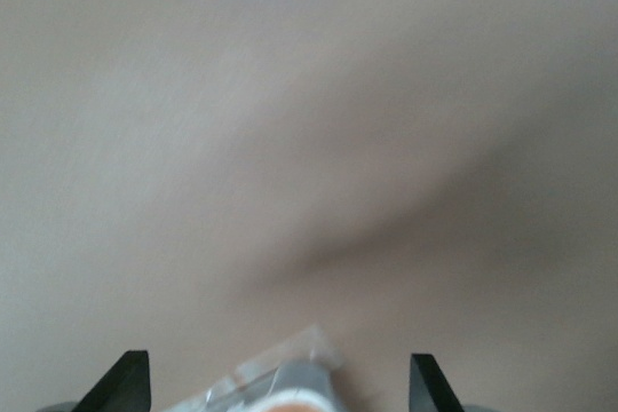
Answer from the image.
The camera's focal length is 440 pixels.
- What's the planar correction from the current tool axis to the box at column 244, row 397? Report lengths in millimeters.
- Move 29 mm to the left and 65 mm down.
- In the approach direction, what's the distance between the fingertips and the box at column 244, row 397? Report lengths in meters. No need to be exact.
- 0.09 m ahead.
